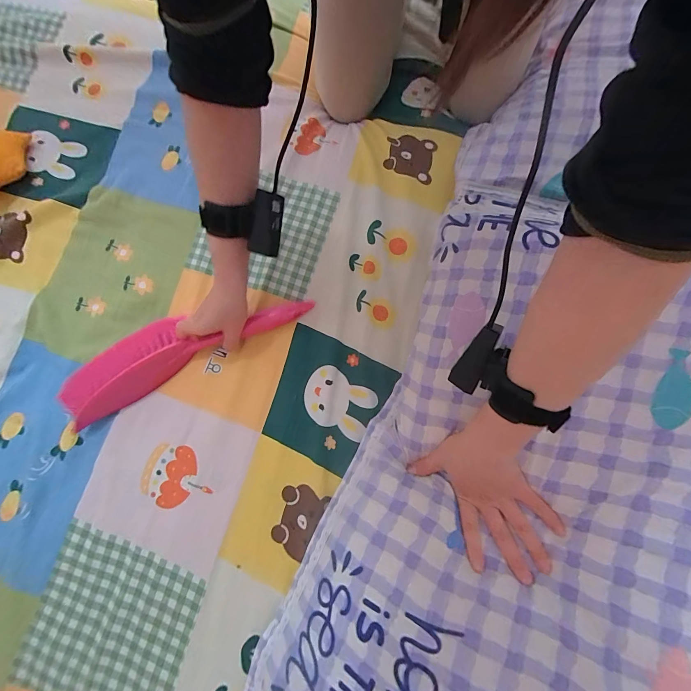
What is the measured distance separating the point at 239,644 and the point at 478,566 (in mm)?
314

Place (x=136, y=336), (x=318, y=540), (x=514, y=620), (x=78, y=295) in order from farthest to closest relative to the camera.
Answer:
(x=78, y=295) → (x=136, y=336) → (x=318, y=540) → (x=514, y=620)

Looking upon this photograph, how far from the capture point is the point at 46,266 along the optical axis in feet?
1.772

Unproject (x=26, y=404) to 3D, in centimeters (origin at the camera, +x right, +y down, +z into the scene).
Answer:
(-47.7, 8.9, 48.3)

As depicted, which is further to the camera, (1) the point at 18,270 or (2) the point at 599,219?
(1) the point at 18,270

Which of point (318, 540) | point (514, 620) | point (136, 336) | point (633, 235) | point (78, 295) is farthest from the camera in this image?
point (78, 295)

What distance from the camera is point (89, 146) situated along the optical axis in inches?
23.97

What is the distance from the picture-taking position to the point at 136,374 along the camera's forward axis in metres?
0.456

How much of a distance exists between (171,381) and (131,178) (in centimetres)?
37.5

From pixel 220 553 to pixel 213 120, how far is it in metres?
0.512

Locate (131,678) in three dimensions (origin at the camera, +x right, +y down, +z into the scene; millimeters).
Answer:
(-265, 412, 400)

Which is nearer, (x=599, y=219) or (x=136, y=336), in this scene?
(x=599, y=219)

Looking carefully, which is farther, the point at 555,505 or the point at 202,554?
the point at 202,554

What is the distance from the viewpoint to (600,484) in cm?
33.4

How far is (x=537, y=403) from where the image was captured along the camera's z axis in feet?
0.860

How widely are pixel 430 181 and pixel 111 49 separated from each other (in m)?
0.715

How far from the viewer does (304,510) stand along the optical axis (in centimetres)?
43.6

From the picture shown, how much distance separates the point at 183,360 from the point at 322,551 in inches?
12.94

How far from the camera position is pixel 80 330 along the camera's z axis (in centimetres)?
51.8

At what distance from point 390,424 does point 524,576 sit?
0.214 m

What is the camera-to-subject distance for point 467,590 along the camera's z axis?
13.21 inches

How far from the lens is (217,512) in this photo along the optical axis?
17.36 inches

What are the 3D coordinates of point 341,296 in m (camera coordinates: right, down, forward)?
(-0.007, -0.075, 0.498)
